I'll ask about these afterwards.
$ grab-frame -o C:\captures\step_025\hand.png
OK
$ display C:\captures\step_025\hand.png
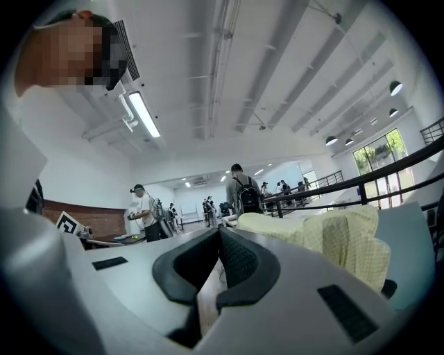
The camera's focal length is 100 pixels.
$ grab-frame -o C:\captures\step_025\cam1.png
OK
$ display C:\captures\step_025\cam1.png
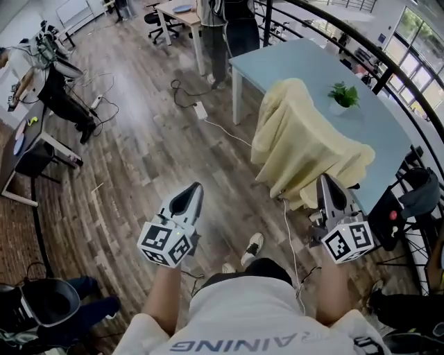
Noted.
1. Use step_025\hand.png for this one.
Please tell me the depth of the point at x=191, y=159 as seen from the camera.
3.48 m
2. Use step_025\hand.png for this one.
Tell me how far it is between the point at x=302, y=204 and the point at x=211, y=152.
4.44 m
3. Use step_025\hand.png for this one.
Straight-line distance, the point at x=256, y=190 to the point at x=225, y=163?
2.33 m
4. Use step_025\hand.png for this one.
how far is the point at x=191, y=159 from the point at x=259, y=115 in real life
2.99 m
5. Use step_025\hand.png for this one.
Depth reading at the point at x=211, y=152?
3.68 m
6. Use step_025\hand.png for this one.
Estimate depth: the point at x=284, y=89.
2.45 m
